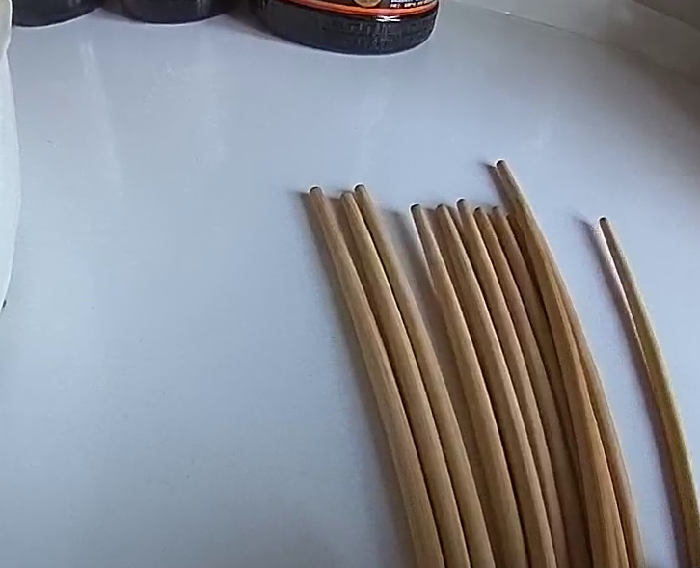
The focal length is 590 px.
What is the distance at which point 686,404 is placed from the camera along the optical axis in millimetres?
193

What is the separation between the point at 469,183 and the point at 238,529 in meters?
0.162

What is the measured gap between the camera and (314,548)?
0.137 meters

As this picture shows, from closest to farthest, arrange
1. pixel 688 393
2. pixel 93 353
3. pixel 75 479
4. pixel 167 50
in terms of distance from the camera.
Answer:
pixel 75 479 < pixel 93 353 < pixel 688 393 < pixel 167 50

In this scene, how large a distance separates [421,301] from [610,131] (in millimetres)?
184

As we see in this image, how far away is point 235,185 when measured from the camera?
21.1 cm

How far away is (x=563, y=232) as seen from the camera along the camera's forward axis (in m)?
0.230

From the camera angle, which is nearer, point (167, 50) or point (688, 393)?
point (688, 393)

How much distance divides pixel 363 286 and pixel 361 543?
0.081 m

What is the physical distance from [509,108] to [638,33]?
195mm

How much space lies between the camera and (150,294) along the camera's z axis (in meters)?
0.175

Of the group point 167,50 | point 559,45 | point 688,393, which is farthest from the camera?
point 559,45

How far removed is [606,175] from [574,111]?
5.1 cm

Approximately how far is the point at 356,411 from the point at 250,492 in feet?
0.125

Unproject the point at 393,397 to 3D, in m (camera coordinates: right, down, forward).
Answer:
(0.013, 0.031, 0.164)

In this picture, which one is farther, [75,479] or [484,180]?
[484,180]

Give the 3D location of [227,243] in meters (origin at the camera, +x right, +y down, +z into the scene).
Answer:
(-0.040, -0.014, 0.193)

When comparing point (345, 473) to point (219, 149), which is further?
point (219, 149)

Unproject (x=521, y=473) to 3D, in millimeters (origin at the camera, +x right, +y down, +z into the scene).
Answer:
(50, 50, 156)

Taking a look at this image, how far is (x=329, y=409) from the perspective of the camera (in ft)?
0.532

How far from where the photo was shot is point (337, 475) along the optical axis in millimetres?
150

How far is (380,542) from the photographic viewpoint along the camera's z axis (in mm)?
141

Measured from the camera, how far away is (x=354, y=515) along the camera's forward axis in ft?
0.474
